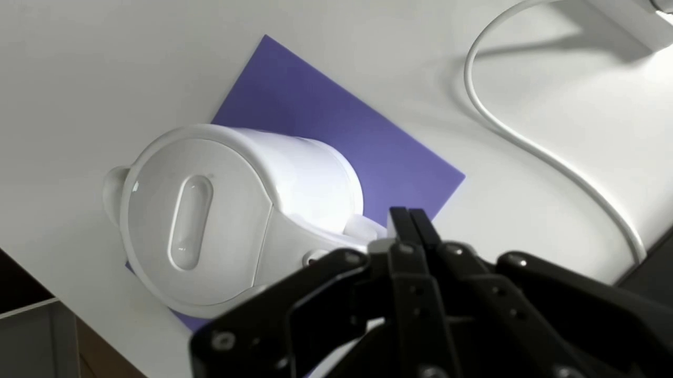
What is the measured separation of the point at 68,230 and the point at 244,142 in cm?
41.6

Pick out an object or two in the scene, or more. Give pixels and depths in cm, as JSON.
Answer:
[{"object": "electric kettle", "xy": [231, 205], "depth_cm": 23.0}]

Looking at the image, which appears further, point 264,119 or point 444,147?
point 264,119

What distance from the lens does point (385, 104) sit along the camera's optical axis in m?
0.387

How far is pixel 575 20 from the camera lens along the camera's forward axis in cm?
33.7

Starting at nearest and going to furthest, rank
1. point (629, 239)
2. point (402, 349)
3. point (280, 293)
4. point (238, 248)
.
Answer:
point (402, 349)
point (280, 293)
point (238, 248)
point (629, 239)

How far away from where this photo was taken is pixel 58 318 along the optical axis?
137.5 centimetres

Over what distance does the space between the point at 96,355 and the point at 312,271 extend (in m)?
1.733

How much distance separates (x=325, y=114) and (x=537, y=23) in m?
0.211

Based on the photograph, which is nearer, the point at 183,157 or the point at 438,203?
the point at 183,157

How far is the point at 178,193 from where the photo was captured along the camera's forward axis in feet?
0.784

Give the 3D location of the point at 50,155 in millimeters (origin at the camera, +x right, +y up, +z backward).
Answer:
(-383, 47, -514)

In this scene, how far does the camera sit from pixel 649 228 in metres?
0.330

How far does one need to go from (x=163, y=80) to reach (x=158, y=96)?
0.020 meters

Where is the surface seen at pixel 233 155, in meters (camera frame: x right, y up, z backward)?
(-0.063, 0.021, -0.230)

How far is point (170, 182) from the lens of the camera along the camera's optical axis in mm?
241

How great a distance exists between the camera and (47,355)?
1336mm

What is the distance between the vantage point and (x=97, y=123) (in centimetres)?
49.1
